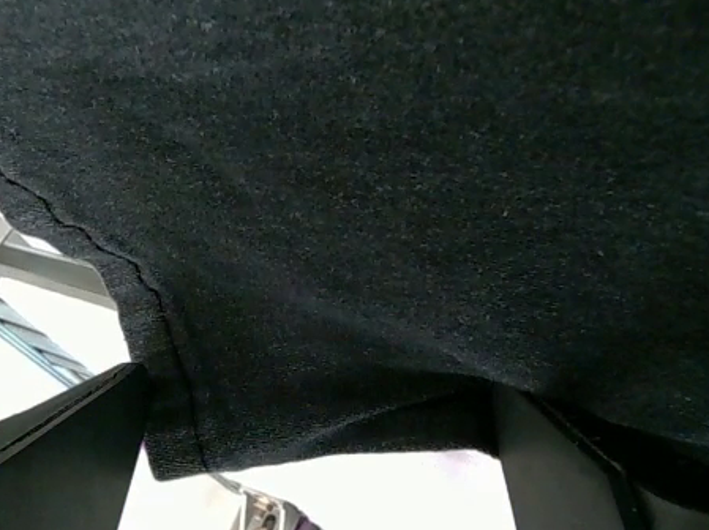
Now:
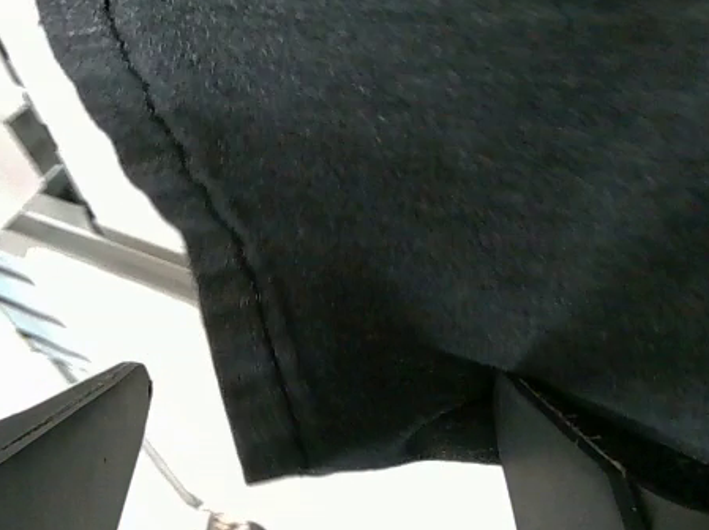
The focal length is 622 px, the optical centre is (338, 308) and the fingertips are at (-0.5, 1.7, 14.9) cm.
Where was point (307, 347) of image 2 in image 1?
[208, 358]
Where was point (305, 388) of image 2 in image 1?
[207, 394]
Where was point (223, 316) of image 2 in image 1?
[137, 330]
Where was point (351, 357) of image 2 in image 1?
[253, 366]
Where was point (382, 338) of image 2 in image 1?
[286, 348]
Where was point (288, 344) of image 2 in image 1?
[191, 355]
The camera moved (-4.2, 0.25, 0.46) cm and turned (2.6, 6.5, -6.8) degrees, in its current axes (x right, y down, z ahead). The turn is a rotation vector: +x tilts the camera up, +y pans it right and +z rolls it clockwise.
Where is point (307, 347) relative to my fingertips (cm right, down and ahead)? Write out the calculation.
In image 1: (208, 358)
Lens distortion: small
Without the rotation = (208, 358) rotated by (-2.6, -6.5, 6.8) degrees = (125, 368)
Disparity in x = 125 - 307 = -182 px
Pixels from centre = 125 - 338 = -213 px
Depth = (focal length * move right - pixels from centre * move ahead) / disparity = (622 * (-4.2) - (-213) * 0.46) / (-182) = (-2612.4 - (-97.98)) / (-182) = -2514.42 / (-182) = 13.8 cm
Right of the camera = (x - centre x) * depth / focal length = (307 - 338) * 13.8 / 622 = -0.7 cm
Down from the camera = (y - centre y) * depth / focal length = (347 - 308) * 13.8 / 622 = 0.9 cm
Offset = (right, down, depth) - fingertips = (-0.7, 0.9, 13.8) - (-0.5, 1.7, 14.9) = (-0.2, -0.8, -1.1) cm
Between the fingers? maybe
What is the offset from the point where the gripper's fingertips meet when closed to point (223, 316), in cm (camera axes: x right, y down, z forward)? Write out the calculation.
In image 1: (137, 330)
Lens distortion: small
Without the rotation = (137, 330) rotated by (-2.6, -6.5, 6.8) degrees = (52, 330)
Disparity in x = 52 - 223 = -171 px
Pixels from centre = 52 - 338 = -286 px
Depth = (focal length * move right - pixels from centre * move ahead) / disparity = (622 * (-4.2) - (-286) * 0.46) / (-171) = (-2612.4 - (-131.56)) / (-171) = -2480.84 / (-171) = 14.5 cm
Right of the camera = (x - centre x) * depth / focal length = (223 - 338) * 14.5 / 622 = -2.7 cm
Down from the camera = (y - centre y) * depth / focal length = (316 - 308) * 14.5 / 622 = 0.2 cm
Offset = (right, down, depth) - fingertips = (-2.7, 0.2, 14.5) - (-0.5, 1.7, 14.9) = (-2.2, -1.5, -0.4) cm
Between the fingers? maybe
